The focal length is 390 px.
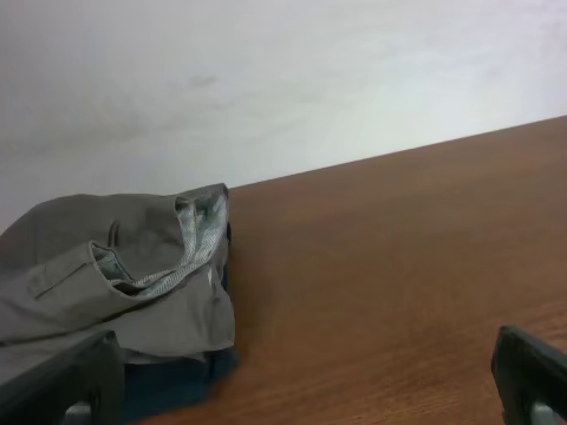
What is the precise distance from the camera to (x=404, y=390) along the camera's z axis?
266mm

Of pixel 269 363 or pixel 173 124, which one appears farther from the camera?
pixel 173 124

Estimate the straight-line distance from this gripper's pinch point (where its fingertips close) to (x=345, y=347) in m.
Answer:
0.231

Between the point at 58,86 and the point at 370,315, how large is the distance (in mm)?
510

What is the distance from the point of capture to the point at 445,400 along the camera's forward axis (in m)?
0.252

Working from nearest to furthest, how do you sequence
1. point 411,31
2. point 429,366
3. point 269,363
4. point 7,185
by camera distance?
point 429,366 → point 269,363 → point 411,31 → point 7,185

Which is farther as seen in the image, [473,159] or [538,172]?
[473,159]

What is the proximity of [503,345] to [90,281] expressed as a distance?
26.3cm

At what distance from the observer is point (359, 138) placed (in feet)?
2.038

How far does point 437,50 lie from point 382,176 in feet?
0.699

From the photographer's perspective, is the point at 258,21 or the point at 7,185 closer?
the point at 258,21

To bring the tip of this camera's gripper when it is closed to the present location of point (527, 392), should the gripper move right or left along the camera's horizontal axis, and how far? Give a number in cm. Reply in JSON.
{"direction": "right", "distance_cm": 4.6}

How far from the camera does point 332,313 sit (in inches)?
13.58

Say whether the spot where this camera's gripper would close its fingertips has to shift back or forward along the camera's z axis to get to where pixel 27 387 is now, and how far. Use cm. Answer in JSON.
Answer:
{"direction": "back", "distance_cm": 2.6}

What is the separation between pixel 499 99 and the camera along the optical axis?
61.3 centimetres

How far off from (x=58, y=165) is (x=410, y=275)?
52.9cm

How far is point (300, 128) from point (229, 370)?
15.65 inches

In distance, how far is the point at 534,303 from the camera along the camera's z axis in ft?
1.001

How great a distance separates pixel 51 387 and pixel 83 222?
393 millimetres

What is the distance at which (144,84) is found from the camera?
552 mm

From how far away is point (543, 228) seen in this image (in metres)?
0.385

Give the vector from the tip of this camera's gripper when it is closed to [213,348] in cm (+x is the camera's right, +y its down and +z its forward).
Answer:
(-5.8, 6.7, 19.4)

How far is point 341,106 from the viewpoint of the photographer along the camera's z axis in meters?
0.594

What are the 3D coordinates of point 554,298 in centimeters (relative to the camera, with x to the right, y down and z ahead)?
(22.9, 7.2, 30.5)

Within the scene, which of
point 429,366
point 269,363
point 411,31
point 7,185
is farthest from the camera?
point 7,185

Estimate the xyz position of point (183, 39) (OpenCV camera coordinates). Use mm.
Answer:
(-135, -235, 530)

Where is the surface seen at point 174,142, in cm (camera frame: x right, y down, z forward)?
(-16.4, -10.6, 59.4)
